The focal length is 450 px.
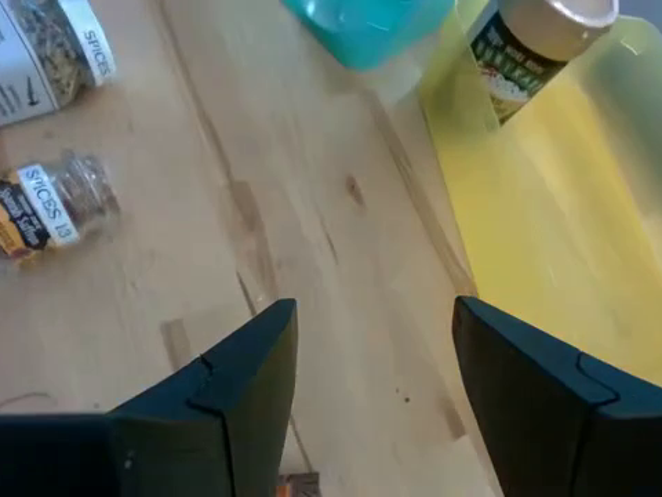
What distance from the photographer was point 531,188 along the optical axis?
321mm

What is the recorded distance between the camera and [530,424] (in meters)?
0.077

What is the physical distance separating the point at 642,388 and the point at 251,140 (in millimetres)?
240

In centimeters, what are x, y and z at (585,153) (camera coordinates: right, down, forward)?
(20.5, -7.6, 35.3)

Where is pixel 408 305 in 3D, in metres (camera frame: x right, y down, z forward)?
(0.045, 0.033, 0.259)

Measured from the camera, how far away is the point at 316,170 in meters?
0.274

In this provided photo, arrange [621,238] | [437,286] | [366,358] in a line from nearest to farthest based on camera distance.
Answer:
[366,358]
[437,286]
[621,238]

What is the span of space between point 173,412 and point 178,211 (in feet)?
0.643

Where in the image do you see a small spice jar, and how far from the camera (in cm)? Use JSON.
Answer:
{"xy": [32, 207], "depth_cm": 18.3}

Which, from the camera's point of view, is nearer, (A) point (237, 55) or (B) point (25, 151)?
(B) point (25, 151)

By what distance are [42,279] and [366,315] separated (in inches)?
6.30

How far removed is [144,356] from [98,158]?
0.108 m

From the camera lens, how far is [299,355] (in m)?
0.231

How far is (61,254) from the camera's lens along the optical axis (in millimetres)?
216

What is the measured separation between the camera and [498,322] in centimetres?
9.2

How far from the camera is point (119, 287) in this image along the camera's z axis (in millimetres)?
218

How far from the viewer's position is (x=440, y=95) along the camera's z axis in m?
0.292

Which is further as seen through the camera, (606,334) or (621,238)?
(621,238)
